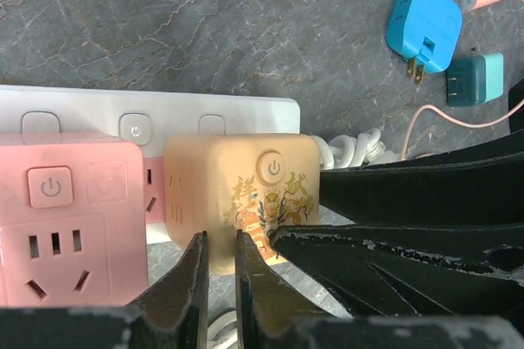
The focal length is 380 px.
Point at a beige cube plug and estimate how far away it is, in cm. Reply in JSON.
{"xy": [236, 193], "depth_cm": 14.6}
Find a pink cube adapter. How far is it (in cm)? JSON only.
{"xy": [37, 219], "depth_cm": 11.4}
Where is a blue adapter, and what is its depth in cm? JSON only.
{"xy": [424, 24], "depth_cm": 28.7}
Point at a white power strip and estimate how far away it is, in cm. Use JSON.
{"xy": [72, 107], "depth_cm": 16.9}
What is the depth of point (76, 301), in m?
0.12
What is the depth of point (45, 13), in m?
0.18
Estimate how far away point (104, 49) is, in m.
0.20
